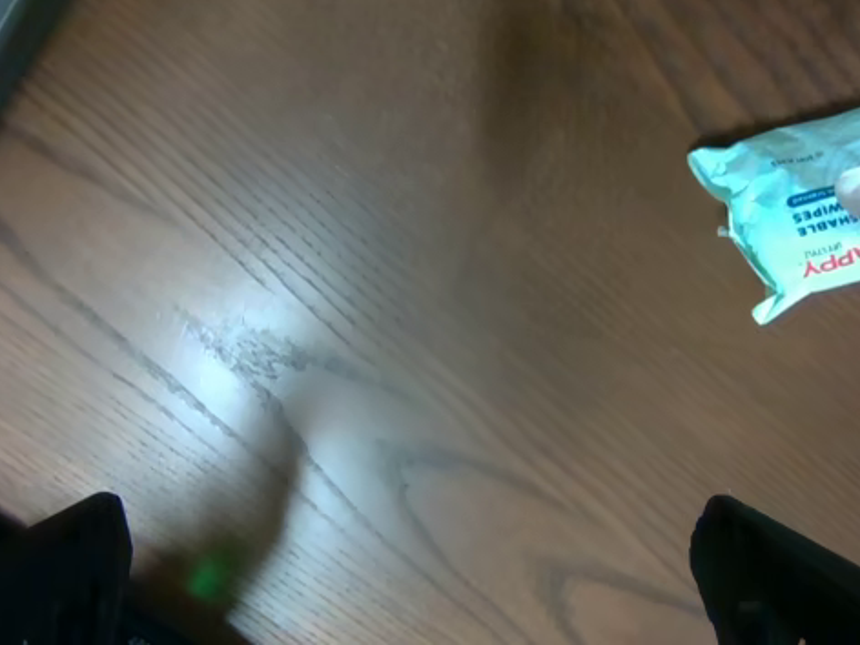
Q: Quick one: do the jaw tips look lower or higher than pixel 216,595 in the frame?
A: The jaw tips are higher in the frame.
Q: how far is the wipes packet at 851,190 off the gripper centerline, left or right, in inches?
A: From here, 7.1 in right.
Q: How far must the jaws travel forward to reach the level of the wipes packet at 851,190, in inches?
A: Estimated 6.6 in.
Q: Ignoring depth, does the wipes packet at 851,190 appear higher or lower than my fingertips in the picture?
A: The wipes packet at 851,190 is higher in the picture.
